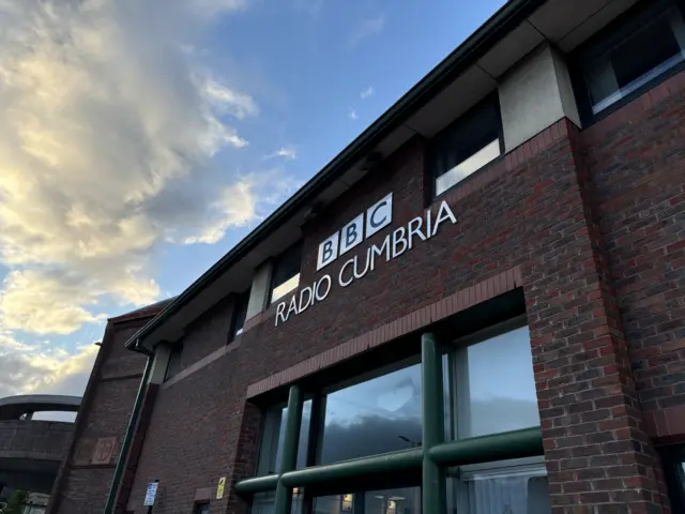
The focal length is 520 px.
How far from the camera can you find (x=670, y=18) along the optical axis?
17.6 ft

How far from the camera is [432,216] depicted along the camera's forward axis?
6766 mm

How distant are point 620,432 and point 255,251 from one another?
26.5 ft

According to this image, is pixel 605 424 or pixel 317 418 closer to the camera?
pixel 605 424

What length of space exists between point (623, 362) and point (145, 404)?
12.4 meters

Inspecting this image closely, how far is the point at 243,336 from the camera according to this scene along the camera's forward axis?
10352 millimetres

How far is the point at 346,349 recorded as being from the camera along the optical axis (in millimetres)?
7105

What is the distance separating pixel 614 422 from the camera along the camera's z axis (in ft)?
12.8

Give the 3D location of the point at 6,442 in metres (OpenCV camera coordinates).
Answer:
(-13.63, 7.55, 21.09)

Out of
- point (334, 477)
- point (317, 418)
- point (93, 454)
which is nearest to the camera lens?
point (334, 477)

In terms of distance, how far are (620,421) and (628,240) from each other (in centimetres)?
167

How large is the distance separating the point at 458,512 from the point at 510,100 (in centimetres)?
471

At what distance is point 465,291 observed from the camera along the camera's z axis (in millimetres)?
5699

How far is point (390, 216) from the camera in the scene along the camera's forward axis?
7570 mm

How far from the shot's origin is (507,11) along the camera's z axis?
6.00 m

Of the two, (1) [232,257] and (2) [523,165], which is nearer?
(2) [523,165]

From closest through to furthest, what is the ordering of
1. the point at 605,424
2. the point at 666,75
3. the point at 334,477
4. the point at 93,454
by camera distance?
the point at 605,424, the point at 666,75, the point at 334,477, the point at 93,454

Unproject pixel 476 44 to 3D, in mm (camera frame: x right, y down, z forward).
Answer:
(1642, -2598, 6348)

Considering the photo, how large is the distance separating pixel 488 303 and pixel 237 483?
5.44 metres

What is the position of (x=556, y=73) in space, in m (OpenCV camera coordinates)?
(2.44, -2.09, 5.92)

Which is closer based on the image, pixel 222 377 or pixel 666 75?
pixel 666 75

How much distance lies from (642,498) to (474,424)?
6.62 feet

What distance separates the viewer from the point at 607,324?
4246mm
